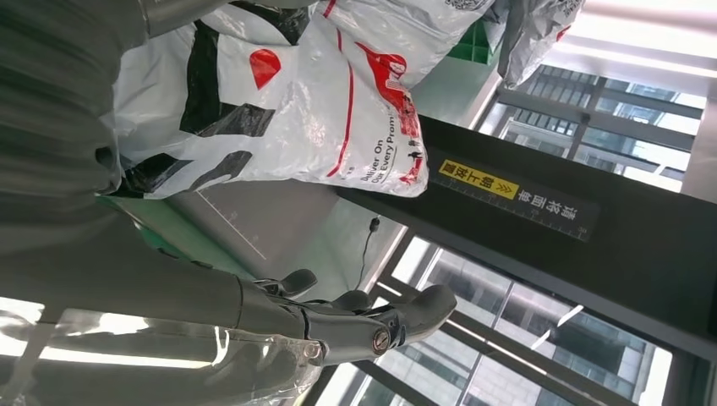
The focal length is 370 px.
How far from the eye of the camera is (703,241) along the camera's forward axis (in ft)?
0.916

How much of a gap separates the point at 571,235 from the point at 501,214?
0.058 metres

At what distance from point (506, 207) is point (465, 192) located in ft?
0.127

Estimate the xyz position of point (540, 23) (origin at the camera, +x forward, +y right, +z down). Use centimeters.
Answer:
(29.9, 15.2, -15.3)

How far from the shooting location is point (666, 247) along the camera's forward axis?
283 millimetres

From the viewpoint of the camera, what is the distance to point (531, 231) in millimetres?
314

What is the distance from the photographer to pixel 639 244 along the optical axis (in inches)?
11.38

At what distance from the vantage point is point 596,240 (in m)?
0.298

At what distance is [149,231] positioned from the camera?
247 mm

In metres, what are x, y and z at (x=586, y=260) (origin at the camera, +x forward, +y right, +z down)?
(0.292, 0.185, 0.042)

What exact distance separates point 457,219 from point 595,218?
0.372 feet

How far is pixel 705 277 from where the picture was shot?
26.7 centimetres

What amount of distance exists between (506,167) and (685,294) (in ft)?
0.541

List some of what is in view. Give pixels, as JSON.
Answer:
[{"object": "package", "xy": [279, 93]}]

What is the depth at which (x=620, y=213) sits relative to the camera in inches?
11.99
